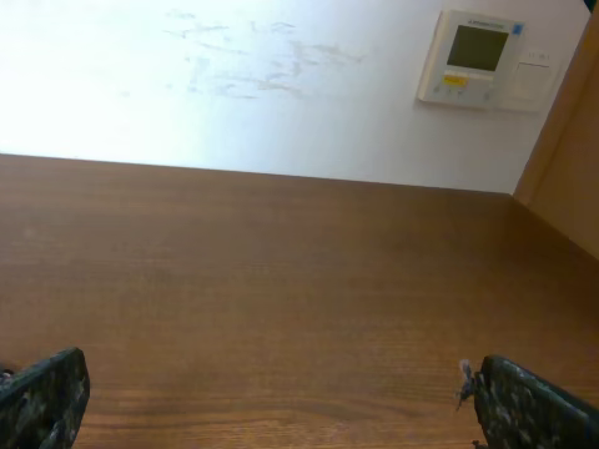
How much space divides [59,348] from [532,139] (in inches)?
29.60

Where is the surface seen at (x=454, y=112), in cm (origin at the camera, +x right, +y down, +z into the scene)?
(24.9, -17.9, 65.5)

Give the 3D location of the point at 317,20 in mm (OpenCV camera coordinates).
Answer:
(24, -277, 547)

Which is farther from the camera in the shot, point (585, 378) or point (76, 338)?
point (585, 378)

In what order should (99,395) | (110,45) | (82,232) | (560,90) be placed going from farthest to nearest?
(560,90), (110,45), (82,232), (99,395)

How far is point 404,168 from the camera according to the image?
69.1 cm

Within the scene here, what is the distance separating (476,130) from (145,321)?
0.59 metres

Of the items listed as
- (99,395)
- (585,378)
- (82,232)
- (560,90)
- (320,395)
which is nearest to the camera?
(99,395)

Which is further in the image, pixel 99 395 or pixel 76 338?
pixel 76 338

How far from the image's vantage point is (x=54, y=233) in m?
0.41

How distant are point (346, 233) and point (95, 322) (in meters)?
0.31

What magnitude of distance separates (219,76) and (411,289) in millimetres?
380

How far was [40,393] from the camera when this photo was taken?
0.245 ft

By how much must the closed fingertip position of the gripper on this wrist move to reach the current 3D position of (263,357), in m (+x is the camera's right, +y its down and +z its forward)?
(-0.025, 0.071, 0.225)

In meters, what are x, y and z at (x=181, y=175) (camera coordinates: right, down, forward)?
(-0.173, -0.072, 0.588)

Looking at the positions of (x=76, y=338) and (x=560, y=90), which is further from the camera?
(x=560, y=90)

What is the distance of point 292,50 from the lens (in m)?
0.56

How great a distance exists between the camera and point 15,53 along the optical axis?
0.50 meters

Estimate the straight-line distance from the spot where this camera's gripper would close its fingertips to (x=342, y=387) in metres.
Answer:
0.23

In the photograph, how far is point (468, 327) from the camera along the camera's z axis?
1.298 feet

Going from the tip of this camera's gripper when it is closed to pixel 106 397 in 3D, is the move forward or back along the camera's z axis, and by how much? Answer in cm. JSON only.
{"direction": "forward", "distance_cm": 17.1}

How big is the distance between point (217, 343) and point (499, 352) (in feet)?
0.83

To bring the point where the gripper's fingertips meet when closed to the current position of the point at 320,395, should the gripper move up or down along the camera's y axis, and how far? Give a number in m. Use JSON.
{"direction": "down", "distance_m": 0.091}

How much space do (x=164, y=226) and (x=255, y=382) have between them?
0.763 ft

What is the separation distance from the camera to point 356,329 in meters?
0.37

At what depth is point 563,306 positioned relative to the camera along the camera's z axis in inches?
18.08

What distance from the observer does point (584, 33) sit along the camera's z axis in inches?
24.38
